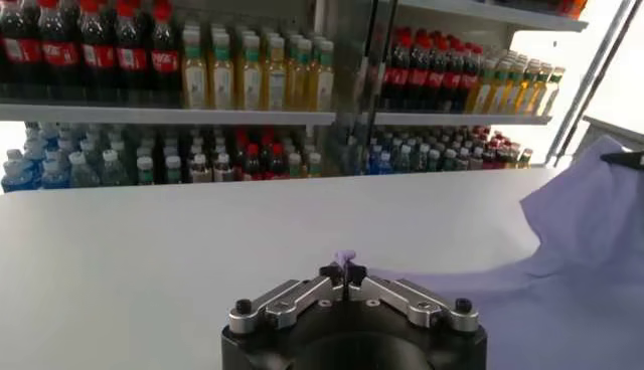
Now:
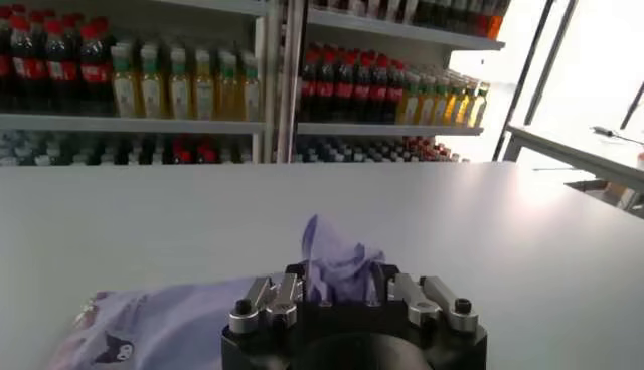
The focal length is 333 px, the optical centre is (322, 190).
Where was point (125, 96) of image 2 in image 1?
[195, 85]
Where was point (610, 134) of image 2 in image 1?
out of view
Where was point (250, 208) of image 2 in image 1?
[422, 239]
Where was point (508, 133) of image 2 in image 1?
[584, 123]
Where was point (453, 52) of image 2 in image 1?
[518, 32]
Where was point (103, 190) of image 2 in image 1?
[255, 218]
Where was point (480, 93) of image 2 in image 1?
[553, 78]
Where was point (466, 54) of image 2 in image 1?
[535, 35]
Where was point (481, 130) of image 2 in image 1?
[549, 119]
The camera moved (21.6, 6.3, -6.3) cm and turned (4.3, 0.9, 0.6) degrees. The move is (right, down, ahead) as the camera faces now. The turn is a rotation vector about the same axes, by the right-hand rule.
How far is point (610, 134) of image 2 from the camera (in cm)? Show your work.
In image 1: out of view, so can't triangulate
Depth: about 134.9 cm
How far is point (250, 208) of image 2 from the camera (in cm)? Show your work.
In image 1: (422, 239)
Lens distortion: small
Without the rotation = (422, 239) rotated by (-4.3, -0.9, -0.6) degrees = (418, 264)
Shift in x = 418 - 250 = 168 px
Pixels from centre = 418 - 322 = 96 px
Depth = (focal length * move right - pixels from centre * move ahead) / shift = (333 * 21.6 - 96 * (-6.3)) / 168 = (7192.8 - (-604.8)) / 168 = 7797.6 / 168 = 46.4 cm
